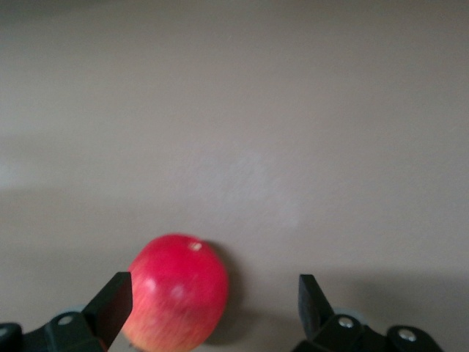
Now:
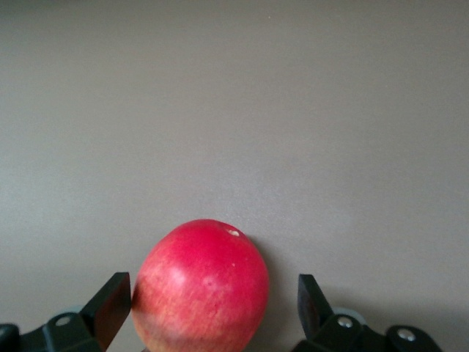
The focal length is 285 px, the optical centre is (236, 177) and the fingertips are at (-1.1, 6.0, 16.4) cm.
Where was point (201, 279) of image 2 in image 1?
[170, 290]
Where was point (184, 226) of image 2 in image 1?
[158, 244]
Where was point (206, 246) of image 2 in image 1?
[173, 261]
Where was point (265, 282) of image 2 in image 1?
[223, 284]
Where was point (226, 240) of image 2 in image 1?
[189, 255]
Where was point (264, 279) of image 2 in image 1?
[222, 282]
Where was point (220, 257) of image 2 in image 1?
[185, 271]
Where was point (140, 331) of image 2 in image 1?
[128, 331]
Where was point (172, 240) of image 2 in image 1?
[148, 258]
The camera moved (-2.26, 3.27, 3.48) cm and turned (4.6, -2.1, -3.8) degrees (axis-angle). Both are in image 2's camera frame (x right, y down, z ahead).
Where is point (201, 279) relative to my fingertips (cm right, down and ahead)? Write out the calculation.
Same point in image 1: (170, 290)
Lens distortion: small
Without the rotation = (170, 290) rotated by (-4.6, 2.1, 3.8) degrees = (171, 312)
Disparity in y = 312 - 279 = 33 px
Pixels from centre = 312 - 177 = 135 px
Depth = (focal length * move down - pixels from centre * move ahead) / disparity = (285 * 3.27 - 135 * 3.48) / 33 = (931.95 - 469.8) / 33 = 462.15 / 33 = 14.0 cm
Right of the camera = (x - centre x) * depth / focal length = (201 - 236) * 14.0 / 285 = -1.7 cm
Down from the camera = (y - centre y) * depth / focal length = (279 - 177) * 14.0 / 285 = 5.0 cm
Offset = (right, down, depth) - fingertips = (-1.7, 5.0, 14.0) - (-1.1, 6.0, 16.4) = (-0.6, -1.0, -2.4) cm
Would the fingertips close on that exact spot? maybe
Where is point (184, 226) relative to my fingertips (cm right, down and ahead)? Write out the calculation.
Same point in image 1: (158, 244)
Lens distortion: small
Without the rotation = (158, 244) rotated by (-4.6, 2.1, 3.8) degrees = (162, 263)
Disparity in y = 263 - 226 = 37 px
Pixels from centre = 263 - 177 = 86 px
Depth = (focal length * move down - pixels from centre * move ahead) / disparity = (285 * 3.27 - 86 * 3.48) / 37 = (931.95 - 299.28) / 37 = 632.67 / 37 = 17.1 cm
Right of the camera = (x - centre x) * depth / focal length = (184 - 236) * 17.1 / 285 = -3.1 cm
Down from the camera = (y - centre y) * depth / focal length = (226 - 177) * 17.1 / 285 = 2.9 cm
Offset = (right, down, depth) - fingertips = (-3.1, 2.9, 17.1) - (-1.1, 6.0, 16.4) = (-2.0, -3.1, 0.7) cm
Would the fingertips close on that exact spot? no
